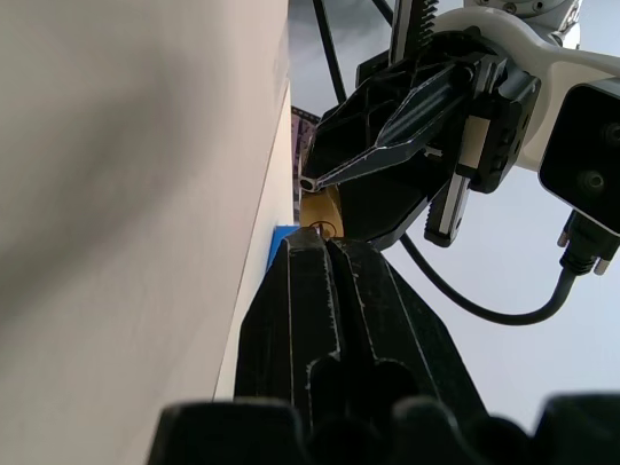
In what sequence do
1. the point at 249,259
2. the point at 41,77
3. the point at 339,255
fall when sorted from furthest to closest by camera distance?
1. the point at 249,259
2. the point at 41,77
3. the point at 339,255

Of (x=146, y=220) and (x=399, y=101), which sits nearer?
(x=399, y=101)

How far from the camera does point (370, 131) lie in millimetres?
123

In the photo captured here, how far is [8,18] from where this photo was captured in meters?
0.11

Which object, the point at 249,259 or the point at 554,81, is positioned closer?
the point at 554,81

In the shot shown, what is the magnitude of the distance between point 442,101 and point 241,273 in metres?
0.30

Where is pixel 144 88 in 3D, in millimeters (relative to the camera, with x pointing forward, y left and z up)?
(177, 66, 58)

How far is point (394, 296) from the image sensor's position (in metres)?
0.07

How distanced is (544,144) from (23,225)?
0.565 feet

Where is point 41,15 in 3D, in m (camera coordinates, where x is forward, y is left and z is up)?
(0.118, 0.073, 0.059)

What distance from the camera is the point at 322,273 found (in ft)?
0.24

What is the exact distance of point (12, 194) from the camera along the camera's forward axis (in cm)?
11.5

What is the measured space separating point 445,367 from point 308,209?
5.5 cm

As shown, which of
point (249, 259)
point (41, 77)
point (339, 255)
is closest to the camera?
point (339, 255)

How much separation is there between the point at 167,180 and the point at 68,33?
91 mm

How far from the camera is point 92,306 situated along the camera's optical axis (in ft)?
0.51

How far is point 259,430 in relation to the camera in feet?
0.16

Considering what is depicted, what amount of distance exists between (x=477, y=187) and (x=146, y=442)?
0.19 metres

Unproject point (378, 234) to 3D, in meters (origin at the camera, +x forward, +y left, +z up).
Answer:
(0.148, -0.022, 0.000)

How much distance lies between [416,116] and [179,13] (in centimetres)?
13.5

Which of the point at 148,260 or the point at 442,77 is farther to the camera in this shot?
the point at 148,260

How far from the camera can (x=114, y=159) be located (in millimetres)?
160

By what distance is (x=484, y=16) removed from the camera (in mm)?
159
